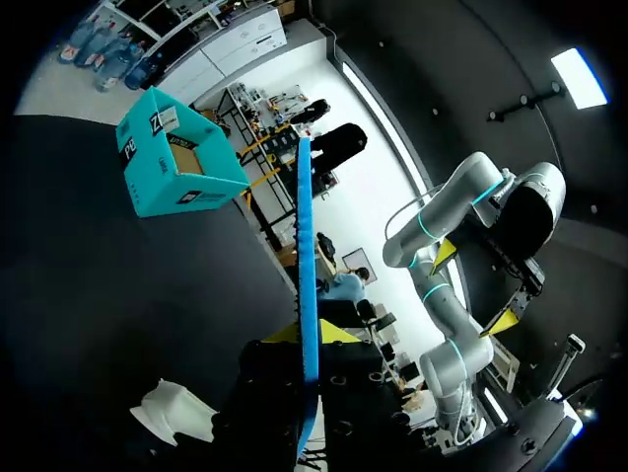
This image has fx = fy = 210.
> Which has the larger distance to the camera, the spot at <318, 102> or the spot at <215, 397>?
spot at <318, 102>
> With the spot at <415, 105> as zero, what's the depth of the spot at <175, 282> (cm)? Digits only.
-207.5
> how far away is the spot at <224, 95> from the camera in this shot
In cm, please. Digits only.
260.9
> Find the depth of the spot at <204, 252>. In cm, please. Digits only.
52.9
